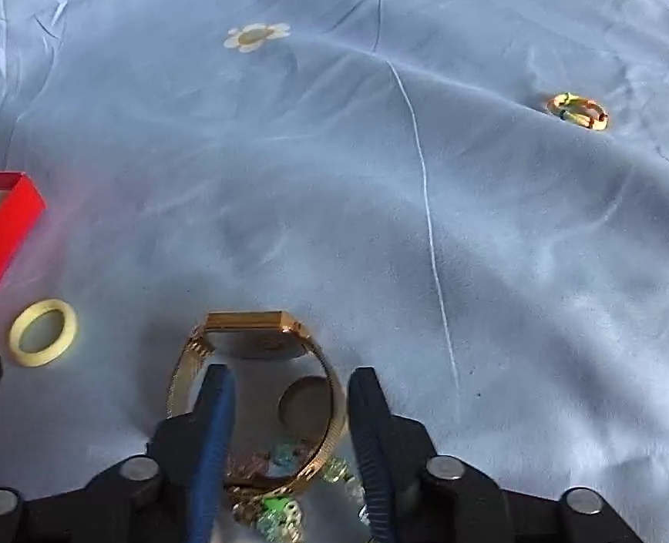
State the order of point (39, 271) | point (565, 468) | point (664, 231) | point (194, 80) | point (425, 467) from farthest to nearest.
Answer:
point (194, 80), point (39, 271), point (664, 231), point (565, 468), point (425, 467)

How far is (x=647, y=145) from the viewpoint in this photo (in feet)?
0.594

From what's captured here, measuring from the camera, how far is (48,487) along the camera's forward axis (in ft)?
0.455

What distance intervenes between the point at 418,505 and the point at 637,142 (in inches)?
7.62

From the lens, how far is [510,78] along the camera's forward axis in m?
0.222

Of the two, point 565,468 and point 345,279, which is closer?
point 565,468

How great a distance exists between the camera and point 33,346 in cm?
18.0

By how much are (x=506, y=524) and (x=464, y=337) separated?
0.274 feet

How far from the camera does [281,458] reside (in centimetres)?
13.8

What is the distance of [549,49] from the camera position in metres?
0.233

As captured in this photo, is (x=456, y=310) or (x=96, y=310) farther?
(x=96, y=310)

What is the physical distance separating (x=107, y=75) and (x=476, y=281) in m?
0.299

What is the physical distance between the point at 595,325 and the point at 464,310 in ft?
0.144

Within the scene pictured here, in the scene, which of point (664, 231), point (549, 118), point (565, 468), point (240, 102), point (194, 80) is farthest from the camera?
point (194, 80)

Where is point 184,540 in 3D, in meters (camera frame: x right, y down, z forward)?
(-0.023, 0.044, 0.066)

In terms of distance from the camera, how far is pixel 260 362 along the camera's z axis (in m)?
0.160

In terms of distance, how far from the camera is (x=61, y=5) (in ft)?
1.089

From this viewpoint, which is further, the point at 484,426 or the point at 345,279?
the point at 345,279

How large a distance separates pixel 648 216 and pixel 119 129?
0.271 metres

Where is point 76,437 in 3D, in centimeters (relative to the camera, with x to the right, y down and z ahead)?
(-9.5, 6.3, 15.1)

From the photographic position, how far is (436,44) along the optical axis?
0.812ft

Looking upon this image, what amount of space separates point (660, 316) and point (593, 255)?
3.3 cm

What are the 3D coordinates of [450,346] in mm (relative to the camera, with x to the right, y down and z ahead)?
(37, 24, 146)
